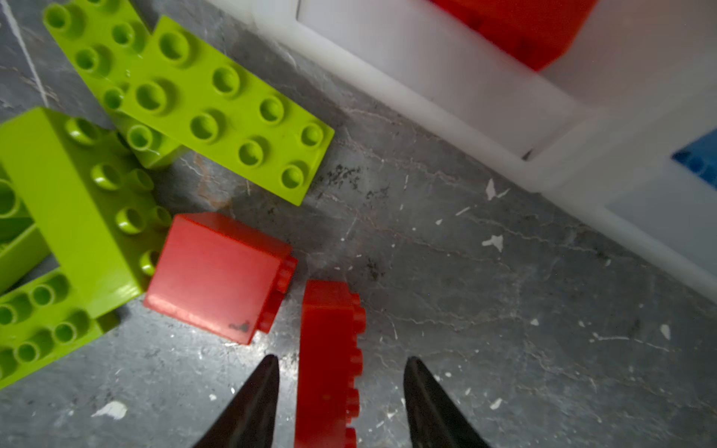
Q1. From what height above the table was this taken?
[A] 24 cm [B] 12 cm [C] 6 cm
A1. [B] 12 cm

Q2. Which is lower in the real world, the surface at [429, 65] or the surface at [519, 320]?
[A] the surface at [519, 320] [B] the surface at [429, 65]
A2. [A] the surface at [519, 320]

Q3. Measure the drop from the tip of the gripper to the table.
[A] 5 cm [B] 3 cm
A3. [B] 3 cm

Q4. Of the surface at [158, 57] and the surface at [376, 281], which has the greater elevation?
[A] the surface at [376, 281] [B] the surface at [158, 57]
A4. [B] the surface at [158, 57]

